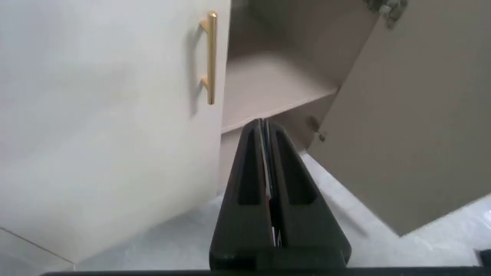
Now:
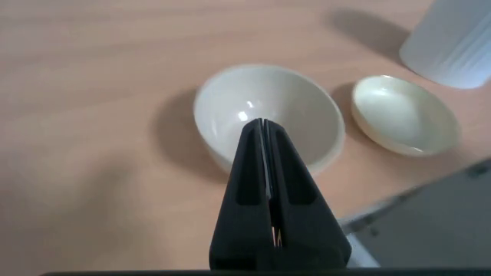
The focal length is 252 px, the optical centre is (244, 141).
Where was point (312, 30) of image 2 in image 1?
out of view
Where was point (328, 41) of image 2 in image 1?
out of view
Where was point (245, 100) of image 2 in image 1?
out of view
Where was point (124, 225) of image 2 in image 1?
out of view
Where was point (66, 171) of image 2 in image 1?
out of view
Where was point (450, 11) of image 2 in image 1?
out of view
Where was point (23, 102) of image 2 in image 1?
out of view
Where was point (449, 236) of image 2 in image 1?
[419, 137]
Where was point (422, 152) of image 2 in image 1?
out of view
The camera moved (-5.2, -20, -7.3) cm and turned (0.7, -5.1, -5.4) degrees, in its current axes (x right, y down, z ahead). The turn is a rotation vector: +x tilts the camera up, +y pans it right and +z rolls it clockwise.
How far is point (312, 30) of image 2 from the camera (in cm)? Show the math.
Same point in image 1: out of view, so can't triangulate
Estimated depth ≈ 49.8 cm
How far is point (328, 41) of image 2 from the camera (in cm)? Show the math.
Same point in image 1: out of view, so can't triangulate
Estimated depth ≈ 48.1 cm
